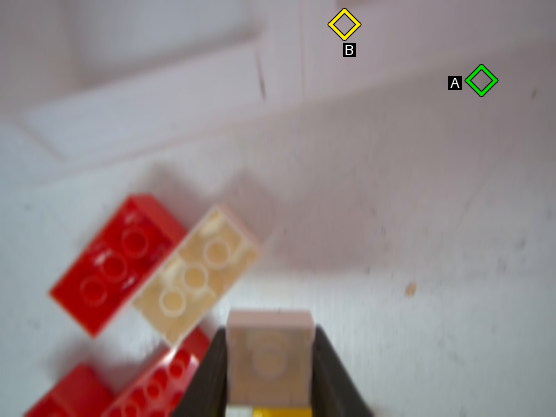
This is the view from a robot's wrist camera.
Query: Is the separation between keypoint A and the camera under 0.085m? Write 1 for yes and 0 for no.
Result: 0
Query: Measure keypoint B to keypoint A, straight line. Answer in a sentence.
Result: The estimated distance from keypoint A to keypoint B is 0.099m.
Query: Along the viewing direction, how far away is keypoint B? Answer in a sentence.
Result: From the viewpoint of this photo, keypoint B is 0.081m away.
